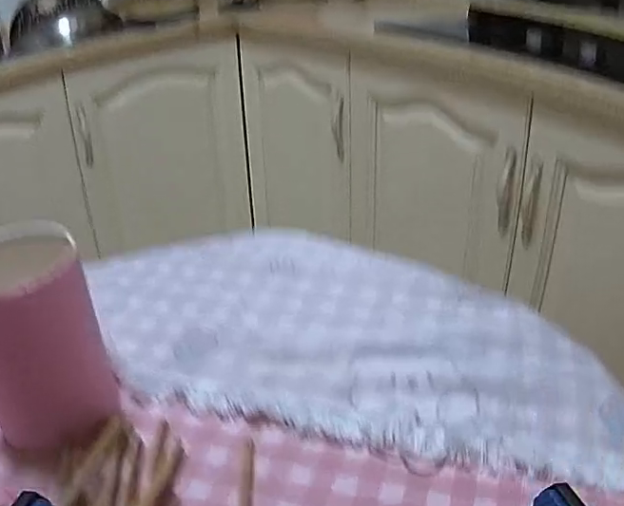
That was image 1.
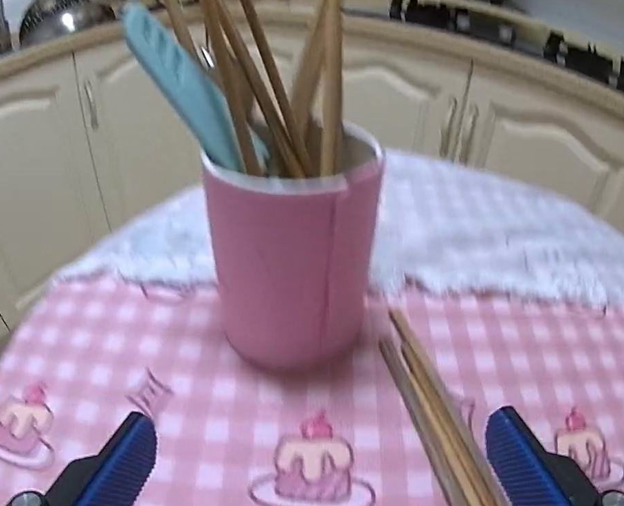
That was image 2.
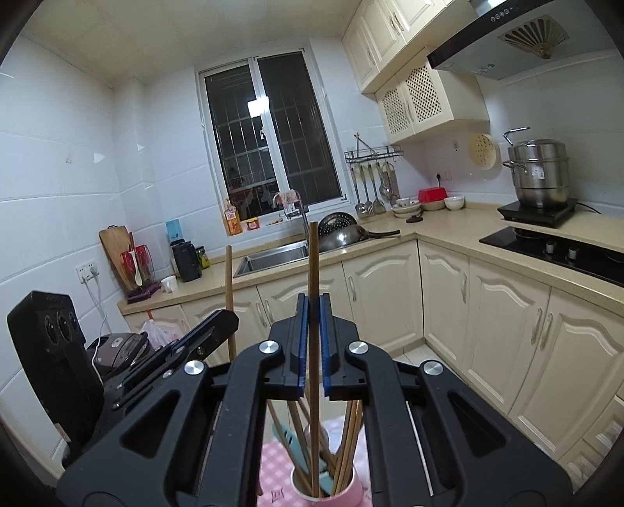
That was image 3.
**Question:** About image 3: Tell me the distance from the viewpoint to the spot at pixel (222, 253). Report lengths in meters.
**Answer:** 1.628 metres.

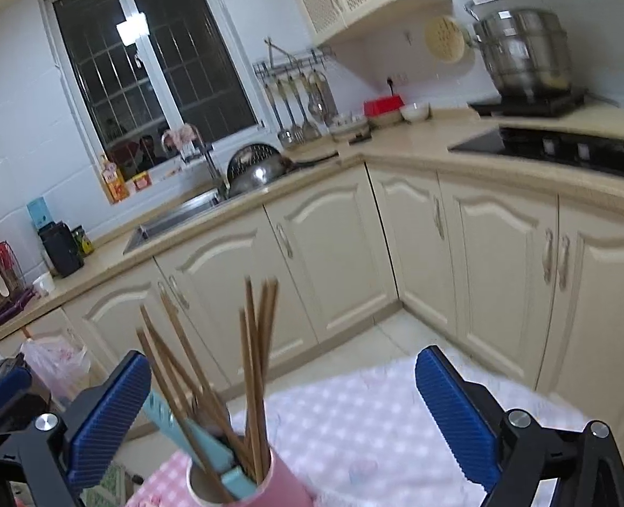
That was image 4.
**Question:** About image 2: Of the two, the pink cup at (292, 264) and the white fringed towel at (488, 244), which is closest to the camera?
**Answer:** The pink cup.

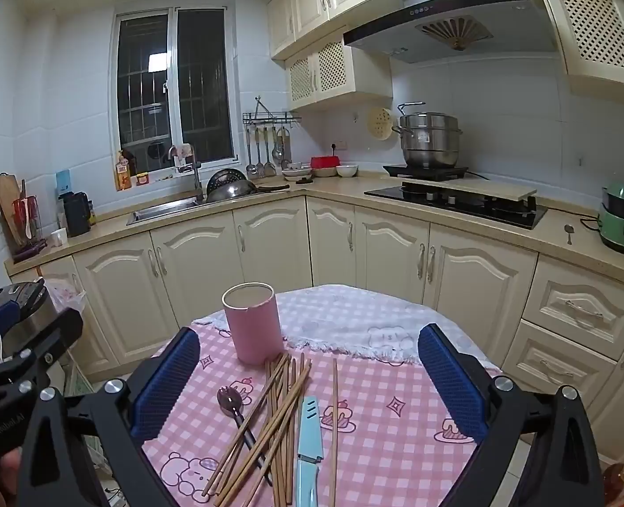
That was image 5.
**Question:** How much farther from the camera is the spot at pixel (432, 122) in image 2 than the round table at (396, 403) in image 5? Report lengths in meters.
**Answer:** 0.553 metres.

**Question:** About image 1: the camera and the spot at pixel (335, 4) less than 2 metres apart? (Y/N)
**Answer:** Y.

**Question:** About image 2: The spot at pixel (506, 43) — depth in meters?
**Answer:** 0.752 metres.

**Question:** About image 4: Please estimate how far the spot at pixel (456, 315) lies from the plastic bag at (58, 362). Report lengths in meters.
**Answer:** 1.477 metres.

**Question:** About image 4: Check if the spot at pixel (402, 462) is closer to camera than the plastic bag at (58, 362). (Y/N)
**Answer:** Y.

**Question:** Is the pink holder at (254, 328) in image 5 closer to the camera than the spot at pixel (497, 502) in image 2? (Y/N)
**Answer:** N.

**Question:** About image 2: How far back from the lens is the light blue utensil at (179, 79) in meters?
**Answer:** 0.163 metres.

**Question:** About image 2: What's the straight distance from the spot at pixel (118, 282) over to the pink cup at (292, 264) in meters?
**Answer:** 0.155 metres.

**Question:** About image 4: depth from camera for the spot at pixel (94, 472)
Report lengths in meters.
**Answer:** 0.058 metres.

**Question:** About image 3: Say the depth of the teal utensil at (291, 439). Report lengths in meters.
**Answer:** 0.221 metres.

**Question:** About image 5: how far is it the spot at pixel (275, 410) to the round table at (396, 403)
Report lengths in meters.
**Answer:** 0.159 metres.

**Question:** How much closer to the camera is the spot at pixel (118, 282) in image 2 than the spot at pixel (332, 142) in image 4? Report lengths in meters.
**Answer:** 1.407 metres.

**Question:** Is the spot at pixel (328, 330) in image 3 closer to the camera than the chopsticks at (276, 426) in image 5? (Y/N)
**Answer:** Y.

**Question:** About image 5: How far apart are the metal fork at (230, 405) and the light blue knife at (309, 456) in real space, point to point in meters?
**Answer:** 0.129 metres.

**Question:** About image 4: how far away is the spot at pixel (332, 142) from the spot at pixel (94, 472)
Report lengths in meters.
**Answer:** 1.745 metres.

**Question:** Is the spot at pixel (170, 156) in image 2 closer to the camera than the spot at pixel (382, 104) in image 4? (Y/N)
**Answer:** Y.

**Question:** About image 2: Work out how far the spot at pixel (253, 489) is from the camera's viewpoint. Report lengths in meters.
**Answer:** 0.165 metres.

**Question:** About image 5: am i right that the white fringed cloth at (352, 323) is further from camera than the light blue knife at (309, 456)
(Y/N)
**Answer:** Y.

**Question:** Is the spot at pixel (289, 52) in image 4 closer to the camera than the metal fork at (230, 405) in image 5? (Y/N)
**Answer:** N.

